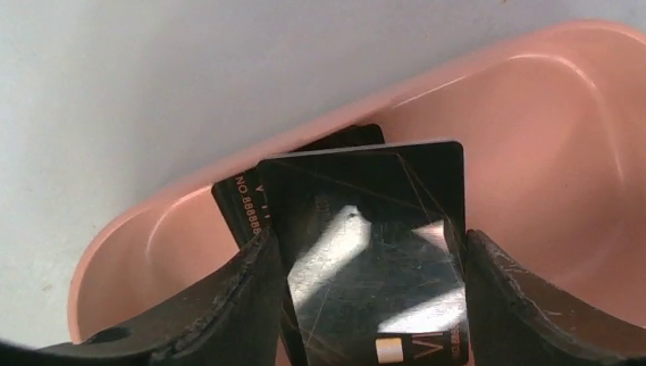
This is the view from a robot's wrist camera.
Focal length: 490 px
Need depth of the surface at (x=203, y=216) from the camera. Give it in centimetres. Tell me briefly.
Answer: It's roughly 17.3 centimetres from the lens.
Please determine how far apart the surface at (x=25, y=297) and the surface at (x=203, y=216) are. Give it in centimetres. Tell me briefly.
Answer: I get 7.2 centimetres.
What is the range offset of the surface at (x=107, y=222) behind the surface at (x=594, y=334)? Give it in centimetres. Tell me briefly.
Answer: Approximately 11.3 centimetres.
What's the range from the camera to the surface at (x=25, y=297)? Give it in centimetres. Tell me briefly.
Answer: Roughly 18.7 centimetres.
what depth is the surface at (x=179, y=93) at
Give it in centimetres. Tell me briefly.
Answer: About 16.6 centimetres.
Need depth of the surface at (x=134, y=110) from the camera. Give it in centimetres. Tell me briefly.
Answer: The surface at (x=134, y=110) sits about 16.8 centimetres away.
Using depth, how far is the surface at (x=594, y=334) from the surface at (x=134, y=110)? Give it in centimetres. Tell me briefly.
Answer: My estimate is 15.0 centimetres.
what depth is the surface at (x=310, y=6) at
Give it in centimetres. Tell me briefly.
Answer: 15.9 centimetres.
